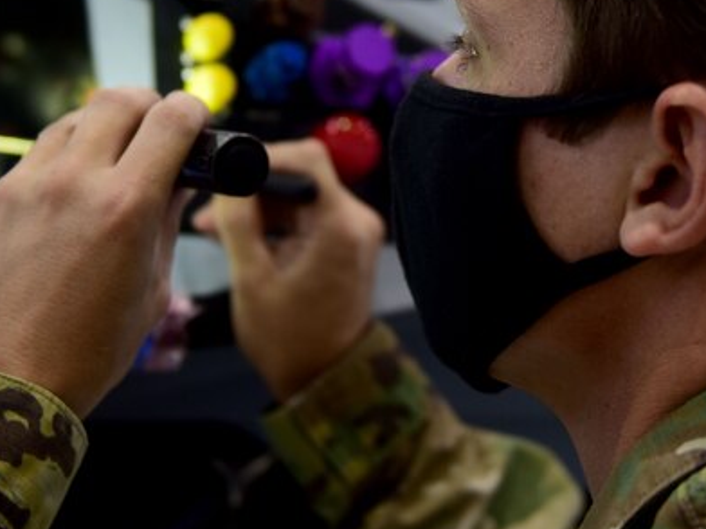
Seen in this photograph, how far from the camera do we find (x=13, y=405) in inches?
22.8

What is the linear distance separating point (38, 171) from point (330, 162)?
36 centimetres

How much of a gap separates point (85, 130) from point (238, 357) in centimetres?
37

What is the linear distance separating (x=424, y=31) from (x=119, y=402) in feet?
1.47

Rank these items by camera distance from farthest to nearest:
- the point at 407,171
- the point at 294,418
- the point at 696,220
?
the point at 294,418 > the point at 407,171 > the point at 696,220

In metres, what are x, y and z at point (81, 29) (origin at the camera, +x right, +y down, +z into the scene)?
(-0.25, -0.22, 1.07)

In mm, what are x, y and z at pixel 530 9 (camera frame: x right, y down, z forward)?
(94, -134, 603)

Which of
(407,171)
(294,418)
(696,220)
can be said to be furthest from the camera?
(294,418)

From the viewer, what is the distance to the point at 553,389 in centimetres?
65

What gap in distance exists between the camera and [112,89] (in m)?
0.70

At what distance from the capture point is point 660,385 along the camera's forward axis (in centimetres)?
59

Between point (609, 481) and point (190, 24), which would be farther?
point (190, 24)

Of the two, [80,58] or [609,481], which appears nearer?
[609,481]

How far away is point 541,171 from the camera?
1.95 feet

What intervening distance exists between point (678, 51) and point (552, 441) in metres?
0.80

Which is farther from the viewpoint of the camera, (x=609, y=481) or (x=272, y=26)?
(x=272, y=26)

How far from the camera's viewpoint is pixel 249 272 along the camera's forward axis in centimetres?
96

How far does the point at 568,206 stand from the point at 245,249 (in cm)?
42

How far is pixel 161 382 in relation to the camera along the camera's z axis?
3.15 ft

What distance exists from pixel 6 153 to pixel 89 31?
23 centimetres

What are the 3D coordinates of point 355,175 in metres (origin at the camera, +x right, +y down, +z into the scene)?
(0.00, -0.08, 1.00)

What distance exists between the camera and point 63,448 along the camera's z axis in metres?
0.60

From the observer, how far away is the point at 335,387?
0.97m
